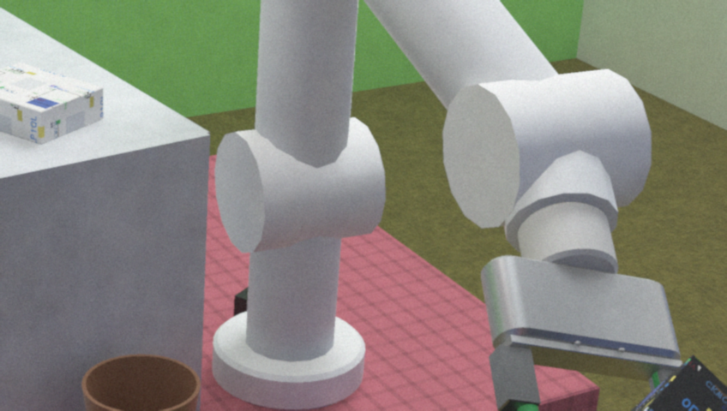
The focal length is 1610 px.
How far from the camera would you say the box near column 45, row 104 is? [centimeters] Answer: ~123.4cm
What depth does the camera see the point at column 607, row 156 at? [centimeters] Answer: ~113.8cm
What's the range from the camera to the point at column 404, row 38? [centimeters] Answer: ~119.7cm
